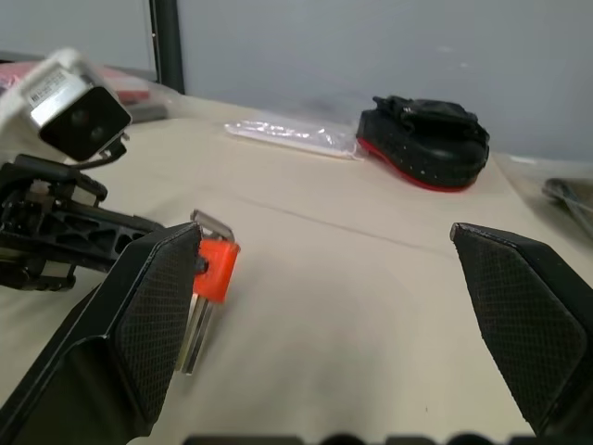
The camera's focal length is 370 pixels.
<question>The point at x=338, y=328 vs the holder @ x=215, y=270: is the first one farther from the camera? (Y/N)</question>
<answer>Y.</answer>
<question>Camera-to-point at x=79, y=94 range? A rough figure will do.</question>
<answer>164 millimetres.</answer>
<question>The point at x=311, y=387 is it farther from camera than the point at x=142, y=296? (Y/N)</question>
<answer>Y.</answer>
